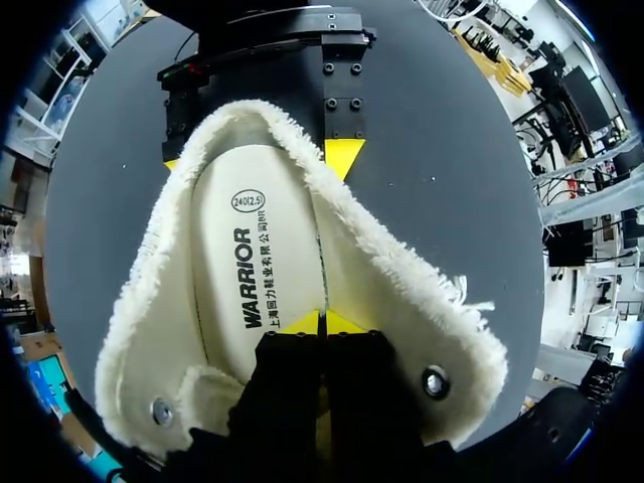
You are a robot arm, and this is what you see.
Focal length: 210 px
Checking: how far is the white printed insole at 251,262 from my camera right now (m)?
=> 0.101
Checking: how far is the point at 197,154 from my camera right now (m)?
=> 0.081
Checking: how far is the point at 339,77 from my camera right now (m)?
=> 0.086
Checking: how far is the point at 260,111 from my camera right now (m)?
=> 0.085
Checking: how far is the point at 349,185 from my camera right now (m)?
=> 0.130
